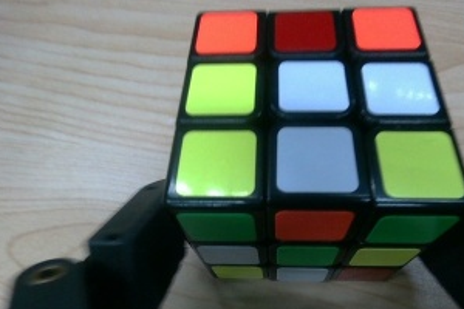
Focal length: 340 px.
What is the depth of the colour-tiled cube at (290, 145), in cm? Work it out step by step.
Actual size ~ 5.2 cm
Edge pixels: (174, 148), (455, 142)
Apparent size = sqrt((455 - 174)**2 + (148 - 142)**2) = 281 px
Depth = focal length * actual size / apparent size = 340 * 5.2 / 281 = 6.3 cm
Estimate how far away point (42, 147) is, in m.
0.137
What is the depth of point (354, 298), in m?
0.105
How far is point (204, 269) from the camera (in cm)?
11.1
